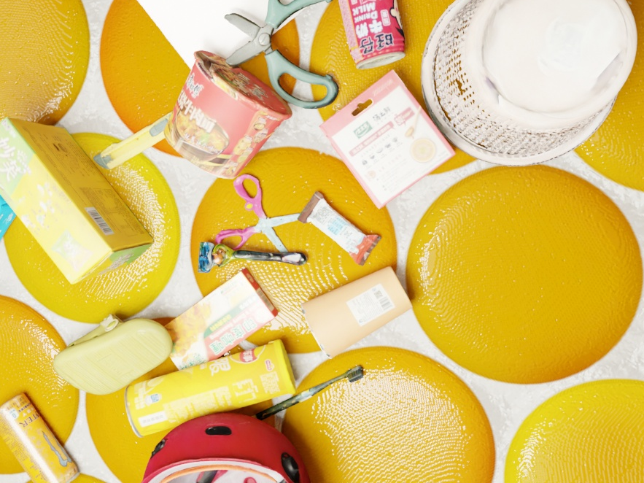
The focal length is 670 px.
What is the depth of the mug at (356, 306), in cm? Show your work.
Edges: (312, 334), (404, 288)
Actual size across the line of sight ≈ 12.8 cm
Size in pixels = sqrt((404 - 312)^2 + (334 - 288)^2) = 103 px
Depth = focal length * actual size / size in pixels = 670 * 12.8 / 103 = 83.3 cm
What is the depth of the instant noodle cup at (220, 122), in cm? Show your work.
Edges: (194, 55), (291, 115)
Actual size across the line of sight ≈ 14.0 cm
Size in pixels = sqrt((291 - 194)^2 + (115 - 55)^2) = 114 px
Depth = focal length * actual size / size in pixels = 670 * 14.0 / 114 = 82.3 cm
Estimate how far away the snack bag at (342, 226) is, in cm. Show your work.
Edges: (306, 204), (371, 252)
Actual size across the line of sight ≈ 10.2 cm
Size in pixels = sqrt((371 - 306)^2 + (252 - 204)^2) = 81 px
Depth = focal length * actual size / size in pixels = 670 * 10.2 / 81 = 84.4 cm
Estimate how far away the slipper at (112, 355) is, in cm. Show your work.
Edges: (72, 385), (159, 323)
Actual size across the line of sight ≈ 14.6 cm
Size in pixels = sqrt((159 - 72)^2 + (385 - 323)^2) = 107 px
Depth = focal length * actual size / size in pixels = 670 * 14.6 / 107 = 91.4 cm
